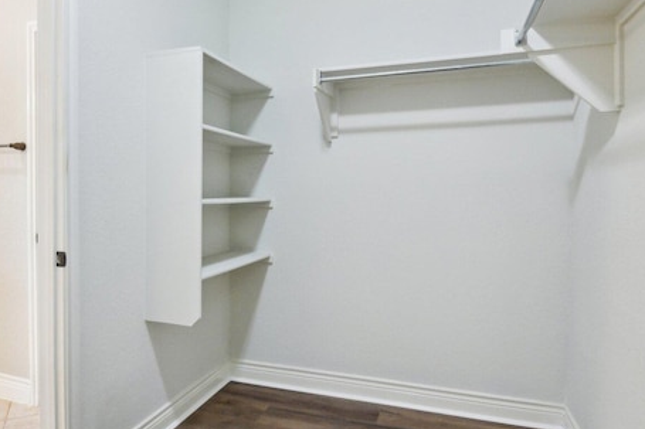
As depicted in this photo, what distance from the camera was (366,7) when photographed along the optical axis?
93.5 inches

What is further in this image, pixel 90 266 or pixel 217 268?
pixel 217 268

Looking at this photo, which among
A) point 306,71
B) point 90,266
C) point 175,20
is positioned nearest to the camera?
point 90,266

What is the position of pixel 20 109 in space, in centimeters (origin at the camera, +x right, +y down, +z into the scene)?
(-159, -55, 219)

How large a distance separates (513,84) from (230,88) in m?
1.44

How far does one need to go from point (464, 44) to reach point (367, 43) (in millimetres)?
477

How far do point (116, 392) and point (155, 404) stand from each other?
0.94 ft

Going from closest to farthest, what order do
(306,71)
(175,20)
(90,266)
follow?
(90,266), (175,20), (306,71)

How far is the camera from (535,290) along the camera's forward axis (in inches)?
88.9

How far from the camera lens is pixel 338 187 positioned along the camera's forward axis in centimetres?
246

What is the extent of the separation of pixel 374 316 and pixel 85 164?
1618 mm

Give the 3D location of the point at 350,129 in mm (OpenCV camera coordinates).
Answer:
(146, -461, 2432)

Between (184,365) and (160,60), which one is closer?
(160,60)

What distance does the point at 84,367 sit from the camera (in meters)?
1.58

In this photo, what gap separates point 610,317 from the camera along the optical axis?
5.55ft

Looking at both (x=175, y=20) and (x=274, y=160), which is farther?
(x=274, y=160)

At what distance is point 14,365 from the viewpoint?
2.29 meters

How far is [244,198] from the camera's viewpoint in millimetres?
2296

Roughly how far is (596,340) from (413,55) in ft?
4.89

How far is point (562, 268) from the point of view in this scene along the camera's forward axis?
2224 mm

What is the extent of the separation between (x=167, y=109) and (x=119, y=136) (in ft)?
0.80

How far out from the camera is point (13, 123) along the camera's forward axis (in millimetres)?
2223

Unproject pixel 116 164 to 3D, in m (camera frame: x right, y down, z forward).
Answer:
(-0.82, -0.20, 1.70)
